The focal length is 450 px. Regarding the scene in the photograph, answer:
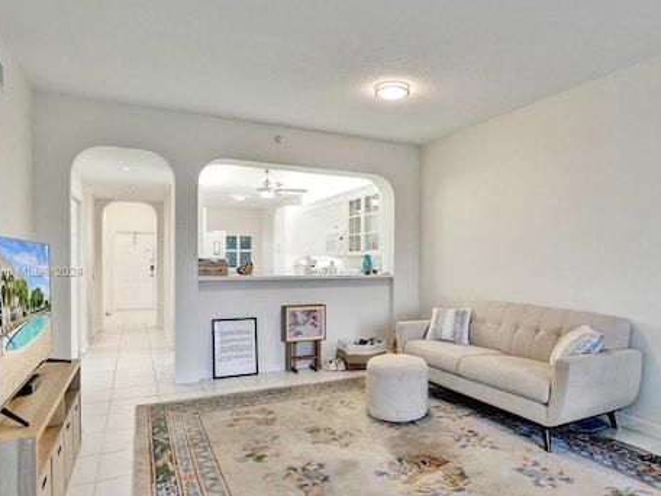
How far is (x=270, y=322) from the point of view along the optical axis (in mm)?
4847

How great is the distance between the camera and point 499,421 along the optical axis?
3272 mm

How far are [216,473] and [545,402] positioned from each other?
2.07m

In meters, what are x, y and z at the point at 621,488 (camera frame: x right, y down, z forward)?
(1.57, 1.29, 2.23)

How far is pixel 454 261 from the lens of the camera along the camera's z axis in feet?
16.2

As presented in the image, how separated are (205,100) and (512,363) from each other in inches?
133

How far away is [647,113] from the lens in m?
3.07

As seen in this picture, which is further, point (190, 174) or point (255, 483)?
point (190, 174)

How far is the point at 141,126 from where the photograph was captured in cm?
429

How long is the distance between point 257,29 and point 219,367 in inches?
122

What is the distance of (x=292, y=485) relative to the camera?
2375 mm

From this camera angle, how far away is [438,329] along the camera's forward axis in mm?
4172

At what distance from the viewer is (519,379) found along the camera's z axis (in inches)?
115

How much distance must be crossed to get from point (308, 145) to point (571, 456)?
3.78 metres

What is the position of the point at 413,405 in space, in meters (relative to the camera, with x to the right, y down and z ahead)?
(0.63, 1.19, 3.27)

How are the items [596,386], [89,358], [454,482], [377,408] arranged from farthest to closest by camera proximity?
[89,358] > [377,408] > [596,386] > [454,482]

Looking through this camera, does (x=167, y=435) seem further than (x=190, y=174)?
No

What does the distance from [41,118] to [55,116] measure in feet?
0.34

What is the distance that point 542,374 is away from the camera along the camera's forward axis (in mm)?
2847

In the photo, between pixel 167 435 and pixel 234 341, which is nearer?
pixel 167 435

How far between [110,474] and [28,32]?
272 cm

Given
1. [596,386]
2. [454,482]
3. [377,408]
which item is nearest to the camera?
[454,482]

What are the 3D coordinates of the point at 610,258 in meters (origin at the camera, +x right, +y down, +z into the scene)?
(2.15, 0.09, 3.28)
